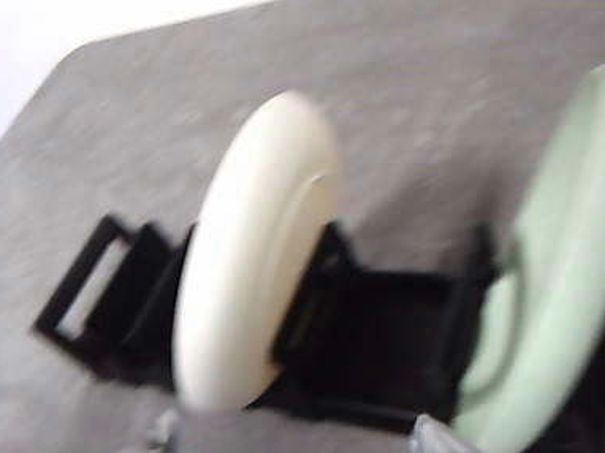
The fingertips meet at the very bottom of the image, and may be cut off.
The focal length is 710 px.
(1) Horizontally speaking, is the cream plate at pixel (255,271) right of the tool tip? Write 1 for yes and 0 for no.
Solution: 0
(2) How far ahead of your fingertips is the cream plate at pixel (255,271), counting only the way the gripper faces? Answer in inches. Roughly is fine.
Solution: 9 inches
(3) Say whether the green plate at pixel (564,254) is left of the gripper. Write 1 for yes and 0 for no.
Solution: 0
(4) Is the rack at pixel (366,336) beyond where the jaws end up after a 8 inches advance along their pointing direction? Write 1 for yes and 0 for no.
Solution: 1
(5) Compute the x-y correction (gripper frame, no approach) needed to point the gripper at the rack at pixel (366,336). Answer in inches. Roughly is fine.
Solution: 2 inches right, 5 inches down
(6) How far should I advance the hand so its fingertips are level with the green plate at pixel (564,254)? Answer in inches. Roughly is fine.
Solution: 5 inches
